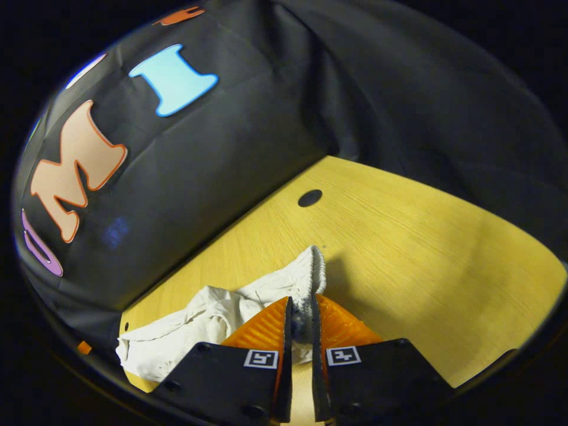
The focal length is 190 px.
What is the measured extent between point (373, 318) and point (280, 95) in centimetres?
51.3

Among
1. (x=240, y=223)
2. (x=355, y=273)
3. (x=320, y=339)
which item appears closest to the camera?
(x=320, y=339)

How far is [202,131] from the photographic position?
36.1 centimetres

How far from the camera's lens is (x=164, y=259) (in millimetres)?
460

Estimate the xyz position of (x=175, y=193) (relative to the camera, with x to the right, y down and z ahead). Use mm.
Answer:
(-259, -53, 396)

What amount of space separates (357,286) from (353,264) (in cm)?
3.3

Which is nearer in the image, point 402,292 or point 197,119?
point 402,292

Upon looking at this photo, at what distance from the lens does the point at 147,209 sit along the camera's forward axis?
0.382 metres

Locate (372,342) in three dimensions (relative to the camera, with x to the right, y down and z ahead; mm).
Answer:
(41, 71, 63)

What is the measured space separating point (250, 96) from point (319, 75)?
0.217 meters

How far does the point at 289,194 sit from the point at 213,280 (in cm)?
27.6

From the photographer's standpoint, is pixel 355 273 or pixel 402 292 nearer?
pixel 402 292

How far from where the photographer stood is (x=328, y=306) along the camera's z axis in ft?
0.362

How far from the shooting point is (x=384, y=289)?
0.160 metres

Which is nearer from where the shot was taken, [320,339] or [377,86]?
[320,339]

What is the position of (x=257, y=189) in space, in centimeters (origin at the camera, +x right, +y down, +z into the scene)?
(-6.9, -6.7, 47.4)

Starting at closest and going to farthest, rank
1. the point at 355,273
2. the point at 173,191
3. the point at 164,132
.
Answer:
the point at 355,273, the point at 164,132, the point at 173,191

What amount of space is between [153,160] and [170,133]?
3.13 inches

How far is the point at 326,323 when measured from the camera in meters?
0.089

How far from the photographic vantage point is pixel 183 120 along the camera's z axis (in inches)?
13.20

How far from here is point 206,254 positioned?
0.445 metres

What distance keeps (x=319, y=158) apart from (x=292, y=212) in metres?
0.226

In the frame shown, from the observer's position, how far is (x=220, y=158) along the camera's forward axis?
15.81 inches
